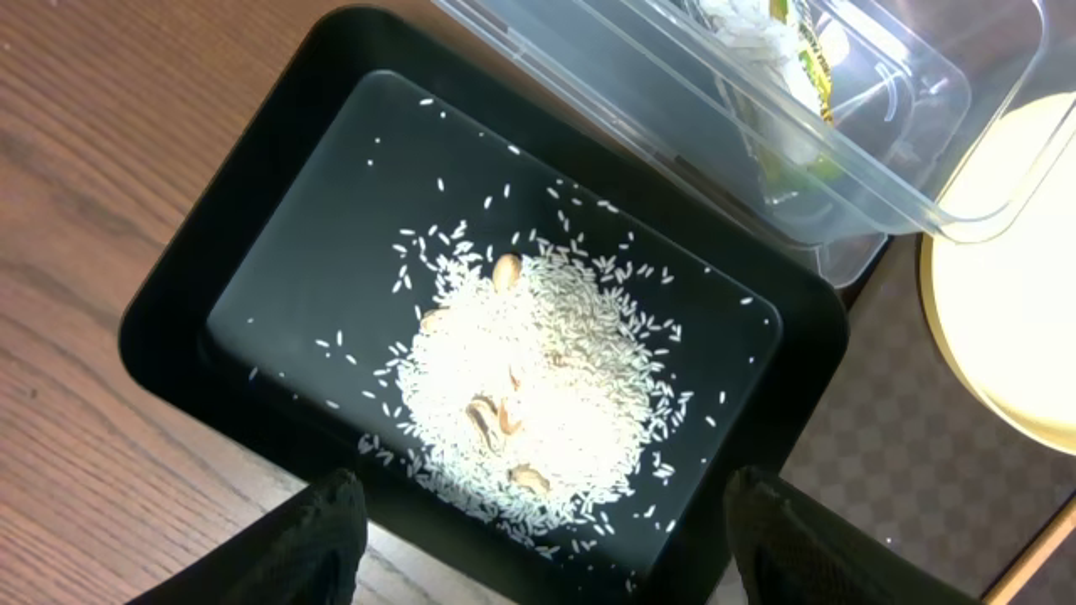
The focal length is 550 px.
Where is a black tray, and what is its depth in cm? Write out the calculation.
Location: (274, 274)
Edges: (377, 520), (601, 147)
Size in the image = √((601 − 377)² + (520 − 147)²) = 435 px
Actual size ≈ 19.3 cm
Distance from the camera = focal length × actual size / size in the image = 550 × 19.3 / 435 = 24.4 cm
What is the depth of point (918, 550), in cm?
27.8
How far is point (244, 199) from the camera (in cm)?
24.3
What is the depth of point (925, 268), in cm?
27.5
